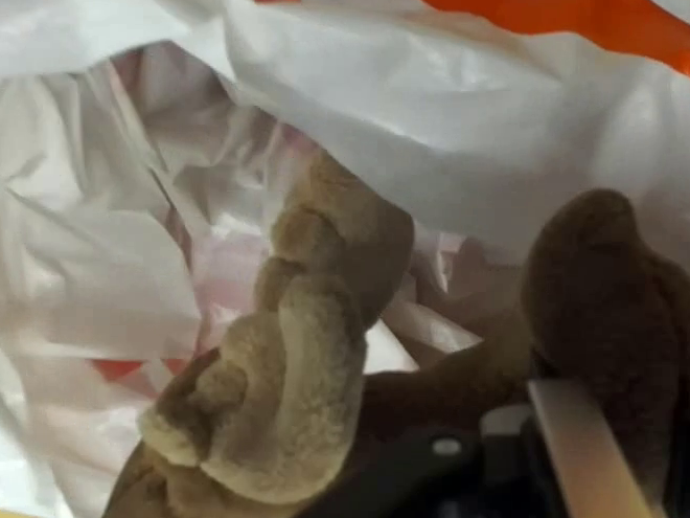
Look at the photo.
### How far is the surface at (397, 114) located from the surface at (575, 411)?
8.3 cm

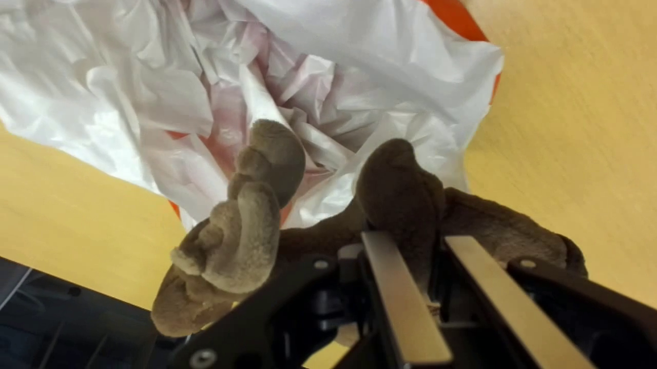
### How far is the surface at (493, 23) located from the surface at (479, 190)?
19.3 cm

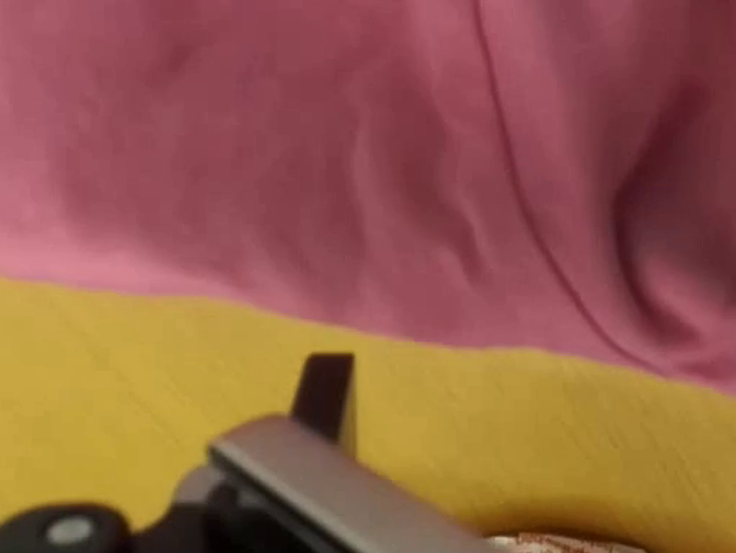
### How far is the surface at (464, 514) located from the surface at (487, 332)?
29.5 cm

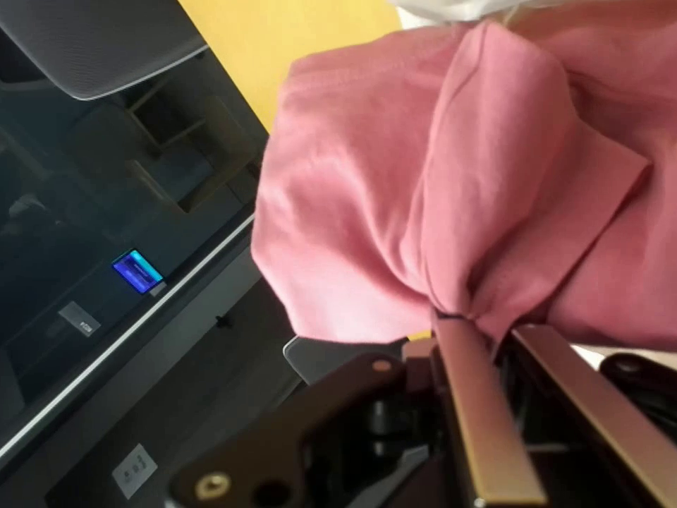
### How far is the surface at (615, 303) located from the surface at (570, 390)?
3.2 cm

